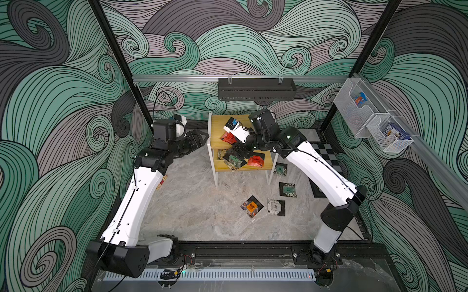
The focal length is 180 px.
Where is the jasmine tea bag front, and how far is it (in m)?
(280, 169), 1.022 m
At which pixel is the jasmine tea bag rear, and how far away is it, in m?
(286, 189), 0.947 m
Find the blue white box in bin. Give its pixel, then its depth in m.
(395, 130), 0.667 m
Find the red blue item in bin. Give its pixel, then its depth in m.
(362, 98), 0.843 m
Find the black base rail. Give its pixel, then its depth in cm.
(261, 254), 76.6 cm
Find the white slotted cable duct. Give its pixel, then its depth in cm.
(166, 275), 73.1 cm
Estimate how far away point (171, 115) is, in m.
1.183
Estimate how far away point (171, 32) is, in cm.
82.2
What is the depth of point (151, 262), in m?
0.525
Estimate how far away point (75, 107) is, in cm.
64.4
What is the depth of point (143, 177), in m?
0.451
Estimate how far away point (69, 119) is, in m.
0.618
